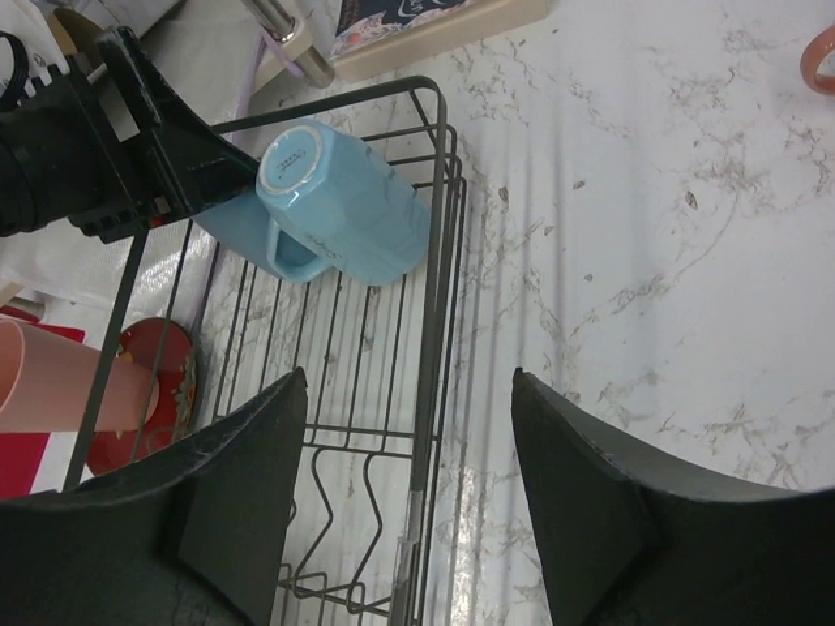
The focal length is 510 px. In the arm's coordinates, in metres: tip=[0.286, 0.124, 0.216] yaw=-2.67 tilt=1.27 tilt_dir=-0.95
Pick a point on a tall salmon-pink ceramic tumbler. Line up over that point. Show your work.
Tall salmon-pink ceramic tumbler: pixel (47, 371)
Spot straight below the gripper: (554, 452)
Error right in the picture ~ -0.343 m
Error up in the picture ~ 0.066 m
Picture right, in the arm's axes = (cos(yaw), sin(yaw)) = (cos(-2.67), sin(-2.67)) = (-0.891, -0.454)
Picture up, in the arm's axes = (-sin(yaw), cos(yaw)) = (0.454, -0.891)
Move = error right * picture right + error up * picture up = -0.343 * (-0.891, -0.454) + 0.066 * (0.454, -0.891) = (0.336, 0.097) m
Target = tip + move = (0.286, 0.124) + (0.336, 0.097) = (0.622, 0.221) m
Distance to move = sqrt(0.336**2 + 0.097**2) = 0.350 m
Lined up already (within 0.02 m)? 0.350 >= 0.02, so no
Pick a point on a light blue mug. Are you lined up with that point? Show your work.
Light blue mug: pixel (329, 205)
Spot straight below the gripper: (554, 452)
Error right in the picture ~ -0.090 m
Error up in the picture ~ 0.134 m
Picture right, in the arm's axes = (cos(yaw), sin(yaw)) = (cos(-2.67), sin(-2.67)) = (-0.891, -0.454)
Picture up, in the arm's axes = (-sin(yaw), cos(yaw)) = (0.454, -0.891)
Move = error right * picture right + error up * picture up = -0.090 * (-0.891, -0.454) + 0.134 * (0.454, -0.891) = (0.141, -0.079) m
Target = tip + move = (0.286, 0.124) + (0.141, -0.079) = (0.427, 0.045) m
Distance to move = sqrt(0.141**2 + (-0.079)**2) = 0.162 m
Lined up (within 0.02 m)? 0.162 >= 0.02, so no
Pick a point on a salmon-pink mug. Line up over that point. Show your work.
Salmon-pink mug: pixel (813, 58)
Spot straight below the gripper: (554, 452)
Error right in the picture ~ 0.168 m
Error up in the picture ~ 0.184 m
Picture right, in the arm's axes = (cos(yaw), sin(yaw)) = (cos(-2.67), sin(-2.67)) = (-0.891, -0.454)
Picture up, in the arm's axes = (-sin(yaw), cos(yaw)) = (0.454, -0.891)
Move = error right * picture right + error up * picture up = 0.168 * (-0.891, -0.454) + 0.184 * (0.454, -0.891) = (-0.066, -0.240) m
Target = tip + move = (0.286, 0.124) + (-0.066, -0.240) = (0.220, -0.116) m
Distance to move = sqrt((-0.066)**2 + (-0.240)**2) = 0.249 m
Lined up already (within 0.02 m)? 0.249 >= 0.02, so no
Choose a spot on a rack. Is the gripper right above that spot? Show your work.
Rack: pixel (372, 346)
Spot straight below the gripper: (554, 452)
Error right in the picture ~ -0.131 m
Error up in the picture ~ 0.088 m
Picture right, in the arm's axes = (cos(yaw), sin(yaw)) = (cos(-2.67), sin(-2.67)) = (-0.891, -0.454)
Picture up, in the arm's axes = (-sin(yaw), cos(yaw)) = (0.454, -0.891)
Move = error right * picture right + error up * picture up = -0.131 * (-0.891, -0.454) + 0.088 * (0.454, -0.891) = (0.157, -0.019) m
Target = tip + move = (0.286, 0.124) + (0.157, -0.019) = (0.443, 0.105) m
Distance to move = sqrt(0.157**2 + (-0.019)**2) = 0.158 m
Lined up (within 0.02 m)? 0.158 >= 0.02, so no
